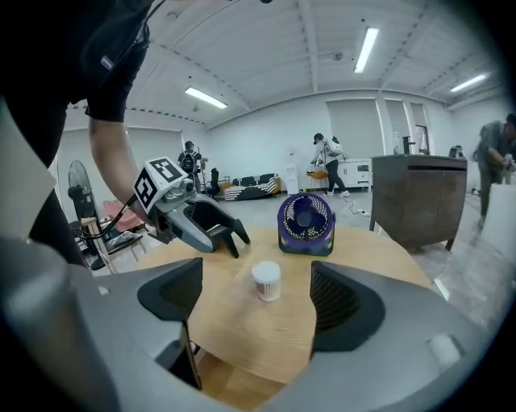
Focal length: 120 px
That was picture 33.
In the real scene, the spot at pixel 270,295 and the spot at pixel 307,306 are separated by 0.08 meters, point to point.
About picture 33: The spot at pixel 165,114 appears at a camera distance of 2.51 meters.
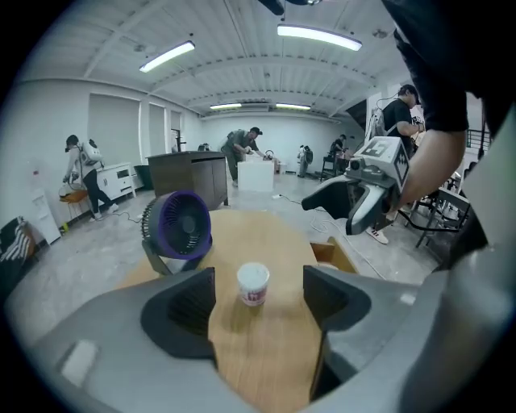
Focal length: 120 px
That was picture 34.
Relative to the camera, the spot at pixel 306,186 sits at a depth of 3.02 meters.
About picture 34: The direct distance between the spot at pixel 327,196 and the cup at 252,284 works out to 0.20 meters.
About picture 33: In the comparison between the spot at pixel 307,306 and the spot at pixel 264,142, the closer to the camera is the spot at pixel 307,306.
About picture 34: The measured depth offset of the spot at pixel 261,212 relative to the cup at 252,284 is 0.40 meters.
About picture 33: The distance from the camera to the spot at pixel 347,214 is 1.49 meters.
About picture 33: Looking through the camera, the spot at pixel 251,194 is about 3.29 meters away.
